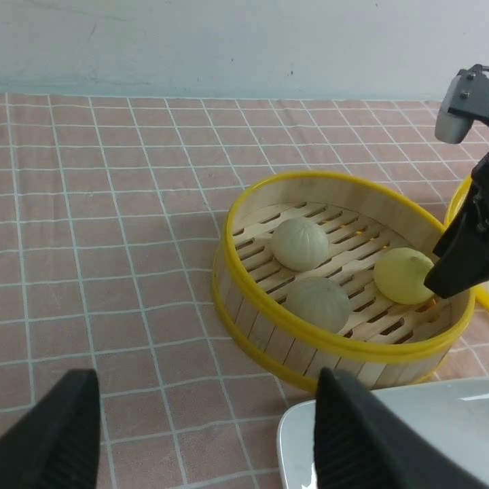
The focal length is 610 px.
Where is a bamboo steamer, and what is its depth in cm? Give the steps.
Location: (414, 327)
Opposite edges: (218, 246), (464, 328)
Size in the image = √((464 - 218)² + (328 - 246)²) = 259 px
Real size ≈ 20.8 cm
Depth = focal length × real size / size in the image = 610 × 20.8 / 259 = 49.0 cm
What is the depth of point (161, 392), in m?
0.47
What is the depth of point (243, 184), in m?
0.69
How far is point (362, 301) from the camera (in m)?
0.55
